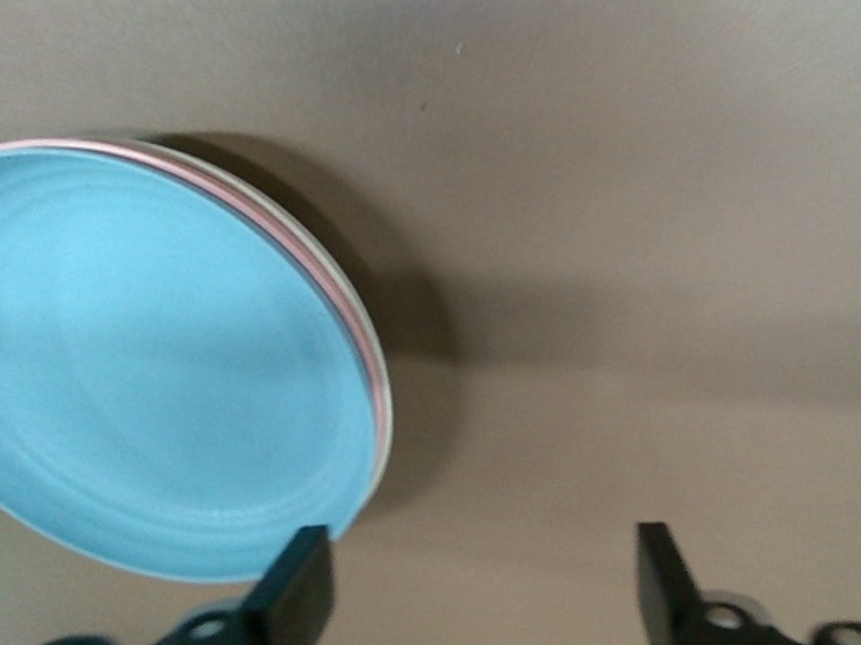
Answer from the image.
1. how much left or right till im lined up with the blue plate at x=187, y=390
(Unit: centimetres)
left by 13.5 cm
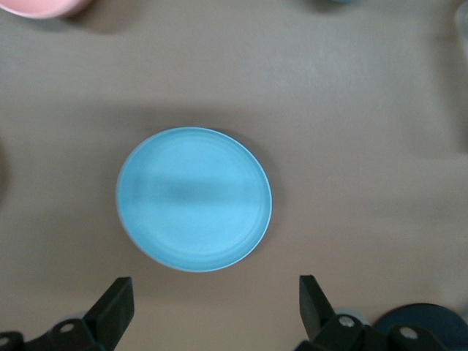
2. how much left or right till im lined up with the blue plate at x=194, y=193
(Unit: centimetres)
left by 4.3 cm
